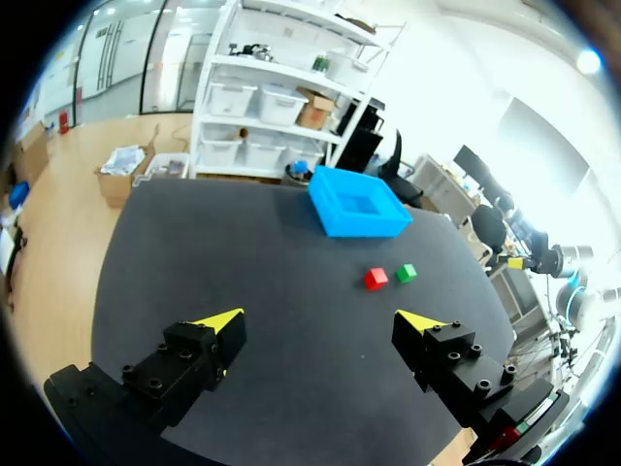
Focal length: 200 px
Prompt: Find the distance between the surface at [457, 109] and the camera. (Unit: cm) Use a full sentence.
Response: The surface at [457, 109] lies at roughly 196.6 cm from the camera.

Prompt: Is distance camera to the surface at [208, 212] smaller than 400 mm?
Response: Yes

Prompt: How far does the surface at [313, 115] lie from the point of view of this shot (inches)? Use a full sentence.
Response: The z-distance from the camera to the surface at [313, 115] is 49.7 in.

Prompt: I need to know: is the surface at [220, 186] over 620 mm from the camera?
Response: No

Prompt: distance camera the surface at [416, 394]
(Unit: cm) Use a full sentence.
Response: From where the picture was taken, the surface at [416, 394] is about 24.9 cm away.

